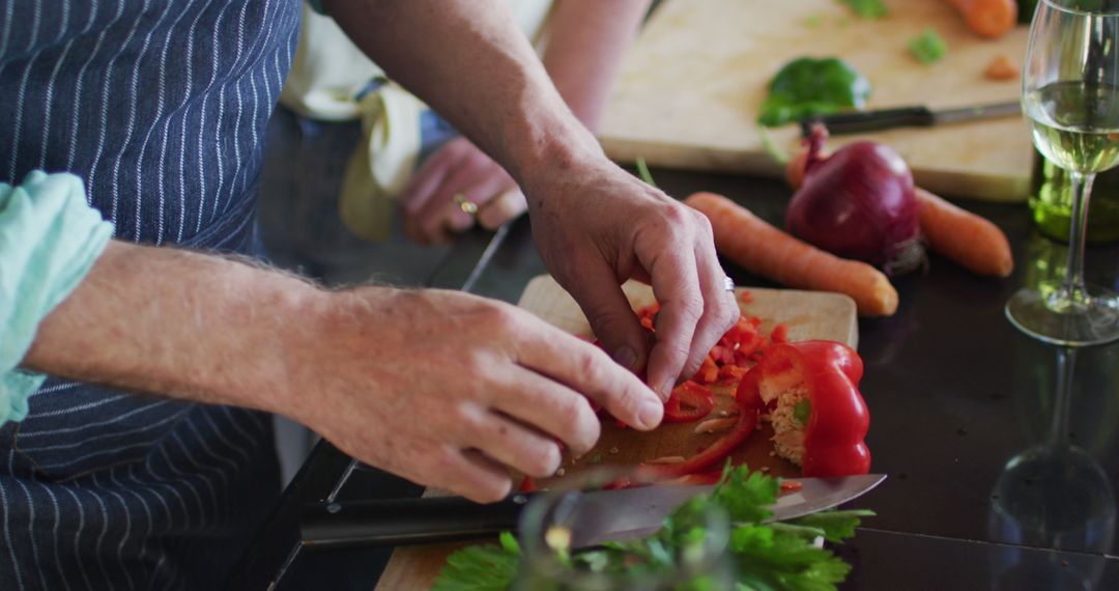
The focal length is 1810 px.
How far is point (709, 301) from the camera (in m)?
0.94
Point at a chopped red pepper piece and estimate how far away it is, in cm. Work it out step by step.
Pixel: (825, 399)
Opposite edges: (783, 342), (863, 473)
Apparent size = √((863 - 783)² + (473 - 342)²) = 153 px
Physical size ≈ 7.9 cm
Depth = focal length × physical size / apparent size = 1810 × 7.9 / 153 = 93.5 cm
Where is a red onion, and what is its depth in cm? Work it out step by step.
Pixel: (858, 205)
Opposite edges: (807, 158), (921, 263)
Apparent size = √((921 - 807)² + (263 - 158)²) = 155 px
Physical size ≈ 9.8 cm
Depth = focal length × physical size / apparent size = 1810 × 9.8 / 155 = 114.4 cm
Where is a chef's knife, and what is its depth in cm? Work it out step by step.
Pixel: (503, 515)
Opposite edges: (302, 529), (883, 479)
Apparent size = √((883 - 302)² + (529 - 479)²) = 583 px
Physical size ≈ 29.1 cm
Depth = focal length × physical size / apparent size = 1810 × 29.1 / 583 = 90.3 cm
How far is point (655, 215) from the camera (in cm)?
94.4
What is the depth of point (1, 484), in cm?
97.7
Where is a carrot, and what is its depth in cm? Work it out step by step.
Pixel: (792, 257)
Opposite edges: (684, 201), (896, 307)
Apparent size = √((896 - 684)² + (307 - 201)²) = 237 px
Physical size ≈ 15.1 cm
Depth = focal length × physical size / apparent size = 1810 × 15.1 / 237 = 115.3 cm
